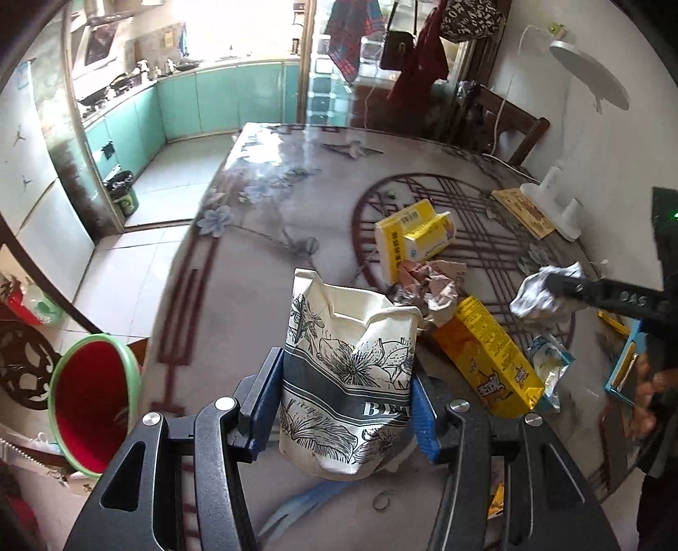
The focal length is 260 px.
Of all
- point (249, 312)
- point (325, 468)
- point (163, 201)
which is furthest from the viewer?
point (163, 201)

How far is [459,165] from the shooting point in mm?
545

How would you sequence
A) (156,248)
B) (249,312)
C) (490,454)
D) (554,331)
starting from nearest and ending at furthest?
(490,454), (249,312), (554,331), (156,248)

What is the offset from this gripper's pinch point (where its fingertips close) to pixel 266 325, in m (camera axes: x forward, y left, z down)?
(0.128, 0.075, 0.006)

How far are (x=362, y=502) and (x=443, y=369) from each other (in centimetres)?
15.7

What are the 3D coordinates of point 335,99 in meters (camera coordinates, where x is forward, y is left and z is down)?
(0.929, 0.019, -0.809)

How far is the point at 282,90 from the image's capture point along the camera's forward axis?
5.941 feet

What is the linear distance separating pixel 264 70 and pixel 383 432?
2582 mm

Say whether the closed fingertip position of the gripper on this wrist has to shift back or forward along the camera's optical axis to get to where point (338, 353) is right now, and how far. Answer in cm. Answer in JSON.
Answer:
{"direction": "back", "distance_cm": 2.6}

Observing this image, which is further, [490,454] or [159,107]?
[159,107]

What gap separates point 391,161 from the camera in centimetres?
49.6

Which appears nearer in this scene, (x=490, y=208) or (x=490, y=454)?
(x=490, y=454)

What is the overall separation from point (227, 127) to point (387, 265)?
263.6 centimetres

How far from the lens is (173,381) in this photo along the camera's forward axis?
0.209m

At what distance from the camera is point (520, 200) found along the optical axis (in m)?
0.493

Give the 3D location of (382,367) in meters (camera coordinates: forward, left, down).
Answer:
(0.100, -0.017, 0.033)

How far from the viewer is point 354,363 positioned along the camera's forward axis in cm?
10.2

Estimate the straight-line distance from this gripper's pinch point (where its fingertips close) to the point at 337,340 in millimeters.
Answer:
26

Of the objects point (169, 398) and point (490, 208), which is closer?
point (169, 398)

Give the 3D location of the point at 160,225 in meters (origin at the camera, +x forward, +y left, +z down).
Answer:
(1.329, 1.123, -0.377)

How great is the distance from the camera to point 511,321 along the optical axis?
0.298 m

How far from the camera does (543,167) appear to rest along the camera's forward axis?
0.588 metres

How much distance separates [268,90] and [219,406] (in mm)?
2594

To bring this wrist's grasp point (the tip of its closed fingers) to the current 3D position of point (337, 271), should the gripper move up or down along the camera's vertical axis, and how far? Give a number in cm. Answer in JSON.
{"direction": "up", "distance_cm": 5.2}

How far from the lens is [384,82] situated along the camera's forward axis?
83.5 centimetres

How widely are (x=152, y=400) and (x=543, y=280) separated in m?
0.391

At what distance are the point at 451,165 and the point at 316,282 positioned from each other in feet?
1.897
